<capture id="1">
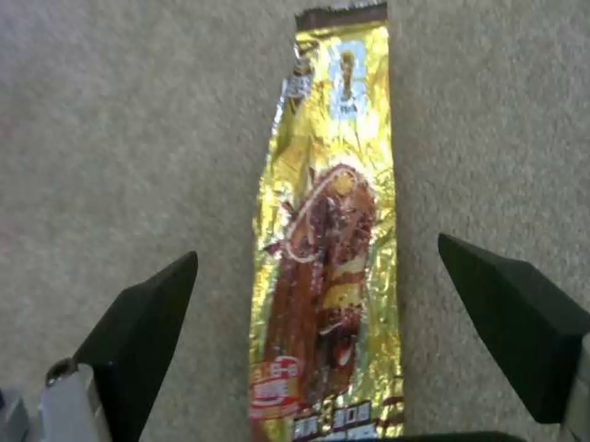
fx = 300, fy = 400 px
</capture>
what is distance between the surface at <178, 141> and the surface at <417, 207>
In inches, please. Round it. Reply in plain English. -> roughly 5 inches
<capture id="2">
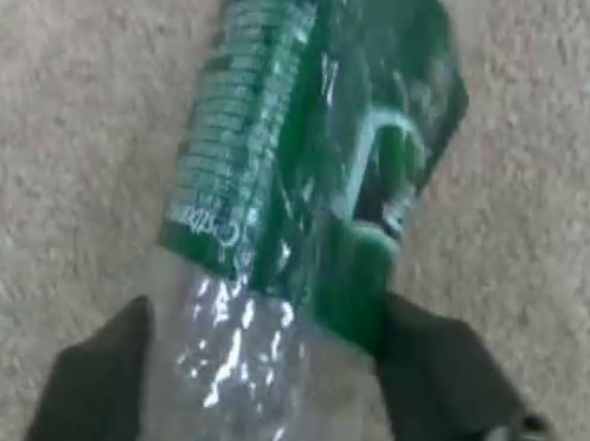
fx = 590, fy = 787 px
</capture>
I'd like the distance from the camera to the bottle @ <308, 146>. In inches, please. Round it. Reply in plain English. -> Looks like 4 inches.
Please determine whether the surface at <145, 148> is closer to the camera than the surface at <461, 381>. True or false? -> False.
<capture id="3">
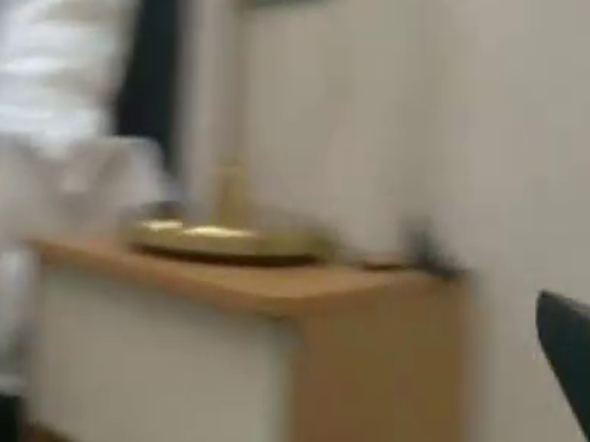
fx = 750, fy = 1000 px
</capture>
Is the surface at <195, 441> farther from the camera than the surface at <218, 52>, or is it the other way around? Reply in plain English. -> The surface at <218, 52> is the more distant one.
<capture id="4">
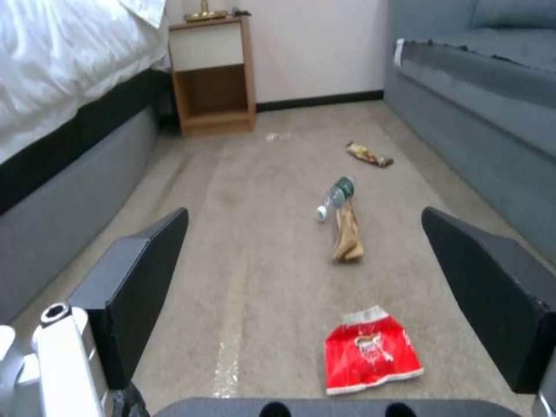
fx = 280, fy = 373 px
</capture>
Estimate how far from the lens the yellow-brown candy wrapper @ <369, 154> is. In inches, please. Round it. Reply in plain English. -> 46 inches, roughly.
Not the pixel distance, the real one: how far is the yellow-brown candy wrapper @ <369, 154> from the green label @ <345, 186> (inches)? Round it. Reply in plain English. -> 14 inches or so.
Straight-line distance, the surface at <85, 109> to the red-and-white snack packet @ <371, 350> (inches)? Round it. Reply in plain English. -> I'd say 39 inches.
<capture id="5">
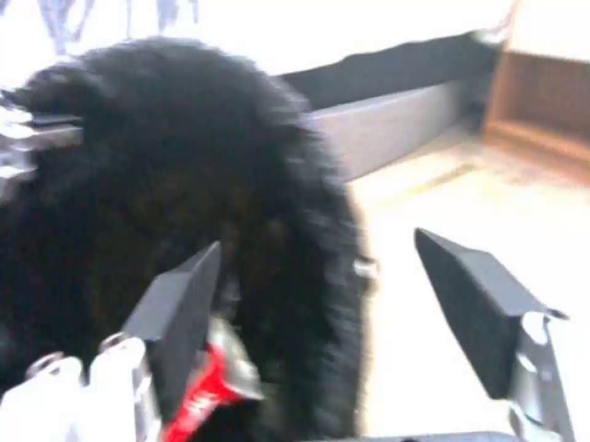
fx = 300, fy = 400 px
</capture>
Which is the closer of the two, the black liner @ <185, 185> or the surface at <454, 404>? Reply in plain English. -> It looks like the black liner @ <185, 185> is nearer.
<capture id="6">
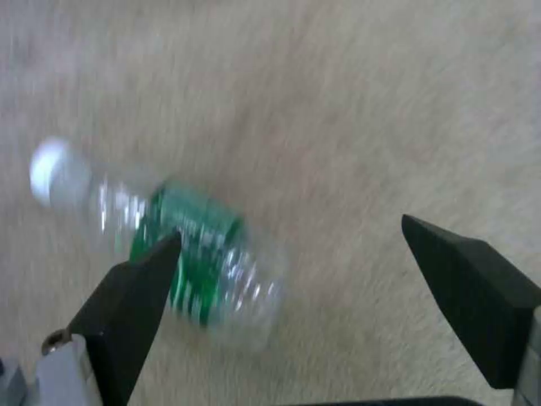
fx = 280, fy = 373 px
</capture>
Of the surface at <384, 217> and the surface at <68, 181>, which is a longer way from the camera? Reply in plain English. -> It's the surface at <384, 217>.
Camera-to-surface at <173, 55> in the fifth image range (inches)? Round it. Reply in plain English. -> I'd estimate 8 inches.
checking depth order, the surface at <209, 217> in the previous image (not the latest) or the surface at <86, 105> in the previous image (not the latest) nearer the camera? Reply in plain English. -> The surface at <86, 105> in the previous image (not the latest), I think.
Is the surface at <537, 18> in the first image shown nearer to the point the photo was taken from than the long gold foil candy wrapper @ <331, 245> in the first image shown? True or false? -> False.
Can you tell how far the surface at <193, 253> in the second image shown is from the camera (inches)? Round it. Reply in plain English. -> I'd say 5 inches.
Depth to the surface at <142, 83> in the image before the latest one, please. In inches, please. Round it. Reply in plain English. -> Around 9 inches.
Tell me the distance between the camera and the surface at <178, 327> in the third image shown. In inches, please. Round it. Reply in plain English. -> Looks like 26 inches.
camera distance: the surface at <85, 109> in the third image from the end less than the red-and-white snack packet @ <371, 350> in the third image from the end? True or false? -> False.
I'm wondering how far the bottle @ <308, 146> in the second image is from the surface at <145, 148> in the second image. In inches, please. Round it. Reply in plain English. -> Around 3 inches.
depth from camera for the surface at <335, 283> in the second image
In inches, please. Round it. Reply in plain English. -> Maybe 5 inches.
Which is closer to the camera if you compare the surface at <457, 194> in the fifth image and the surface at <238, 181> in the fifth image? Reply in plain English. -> The surface at <238, 181> in the fifth image is closer to the camera.
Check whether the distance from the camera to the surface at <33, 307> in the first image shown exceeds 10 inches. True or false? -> False.
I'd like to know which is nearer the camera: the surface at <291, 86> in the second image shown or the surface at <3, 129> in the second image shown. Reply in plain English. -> The surface at <291, 86> in the second image shown is in front.
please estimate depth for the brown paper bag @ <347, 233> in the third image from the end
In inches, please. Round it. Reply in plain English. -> It's about 28 inches away.
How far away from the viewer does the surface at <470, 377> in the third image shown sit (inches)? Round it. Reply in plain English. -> Depth: 33 inches.
